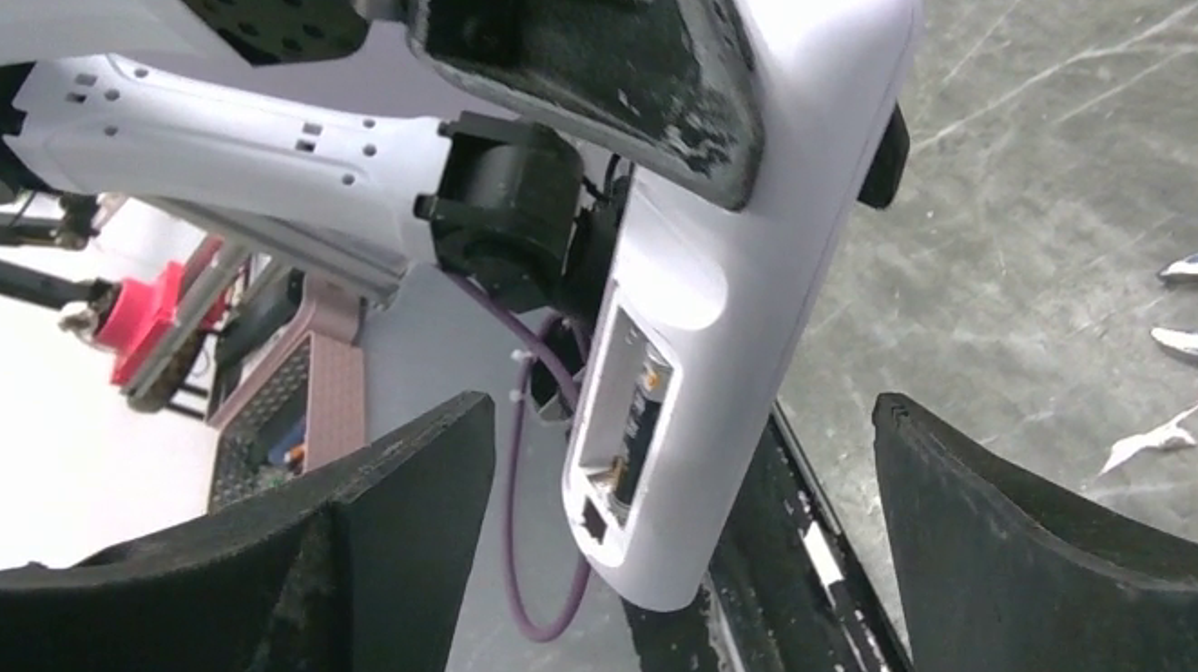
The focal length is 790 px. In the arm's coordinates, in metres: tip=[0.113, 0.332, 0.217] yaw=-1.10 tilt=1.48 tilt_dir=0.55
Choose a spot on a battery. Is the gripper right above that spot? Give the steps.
Battery: pixel (649, 390)
Going straight down, the gripper lands at: (679, 408)
Gap right in the image ≈ -0.003 m
Gap up in the image ≈ 0.003 m
Image right, in the arm's axes = (cos(yaw), sin(yaw)) = (cos(-1.10), sin(-1.10)) = (0.454, -0.891)
Image up, in the arm's axes = (-sin(yaw), cos(yaw)) = (0.891, 0.454)
Move = gap right × image right + gap up × image up = -0.003 × (0.454, -0.891) + 0.003 × (0.891, 0.454) = (0.001, 0.004) m
Goal = tip + move = (0.113, 0.332) + (0.001, 0.004) = (0.114, 0.336) m
Distance to move = √(0.001² + 0.004²) = 0.004 m
Lined up (within 0.02 m)? 0.004 < 0.02, so yes
